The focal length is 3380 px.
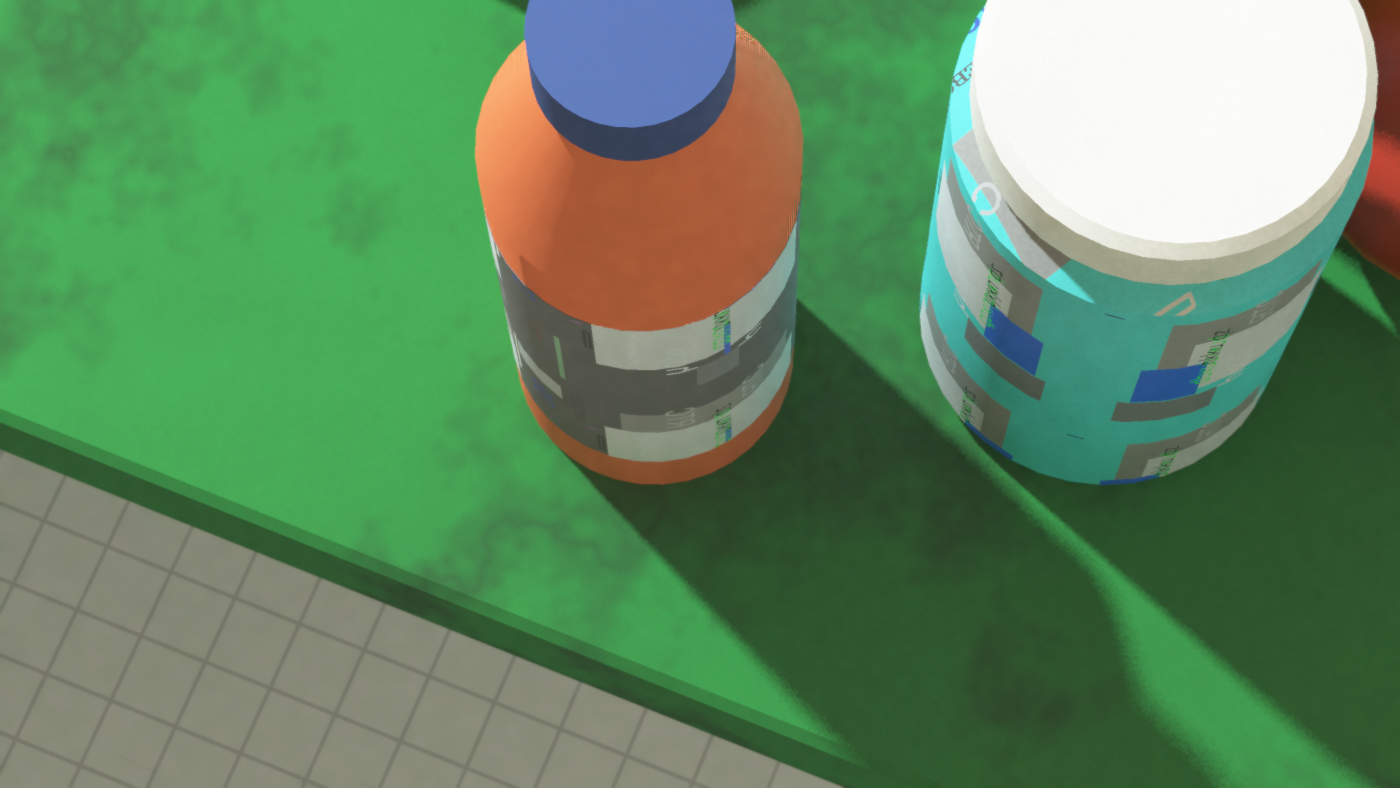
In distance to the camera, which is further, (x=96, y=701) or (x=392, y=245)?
(x=96, y=701)

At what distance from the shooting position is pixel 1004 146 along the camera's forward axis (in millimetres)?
503

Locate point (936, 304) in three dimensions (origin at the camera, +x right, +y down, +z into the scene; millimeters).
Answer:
(41, -15, 584)

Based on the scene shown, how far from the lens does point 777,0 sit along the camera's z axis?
0.640 metres

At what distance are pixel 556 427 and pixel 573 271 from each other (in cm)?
9.3

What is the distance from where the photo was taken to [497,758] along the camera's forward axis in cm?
147.0

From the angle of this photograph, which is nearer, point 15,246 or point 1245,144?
point 1245,144

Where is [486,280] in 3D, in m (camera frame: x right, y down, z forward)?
(-0.039, -0.021, 0.624)

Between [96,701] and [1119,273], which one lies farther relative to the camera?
[96,701]

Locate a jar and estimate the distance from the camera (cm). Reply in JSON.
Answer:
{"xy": [1137, 219], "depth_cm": 49.8}

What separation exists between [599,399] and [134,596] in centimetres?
96.0

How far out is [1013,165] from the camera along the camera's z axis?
50.2 centimetres

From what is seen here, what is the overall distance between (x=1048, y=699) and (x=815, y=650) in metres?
0.042

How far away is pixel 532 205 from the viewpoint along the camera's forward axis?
0.508 m

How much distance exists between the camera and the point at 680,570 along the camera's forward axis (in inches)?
23.91

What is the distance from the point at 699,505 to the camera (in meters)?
0.611

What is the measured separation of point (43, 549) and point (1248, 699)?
982 mm

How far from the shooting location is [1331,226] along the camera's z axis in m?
0.517
